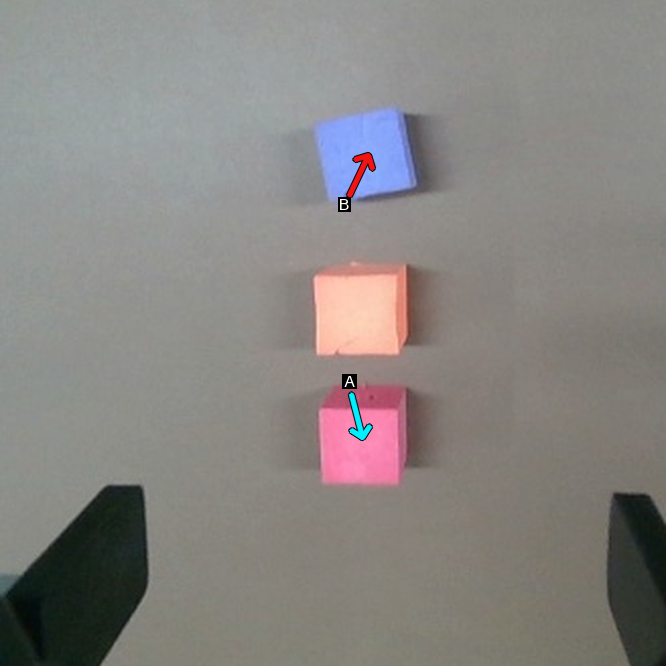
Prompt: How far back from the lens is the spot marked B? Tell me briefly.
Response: About 57.3 cm.

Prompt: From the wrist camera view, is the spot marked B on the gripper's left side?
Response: Yes.

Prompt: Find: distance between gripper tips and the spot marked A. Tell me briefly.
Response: Around 44.2 cm to the spot marked A.

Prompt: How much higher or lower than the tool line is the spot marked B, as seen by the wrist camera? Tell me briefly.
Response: 8.8 cm up.

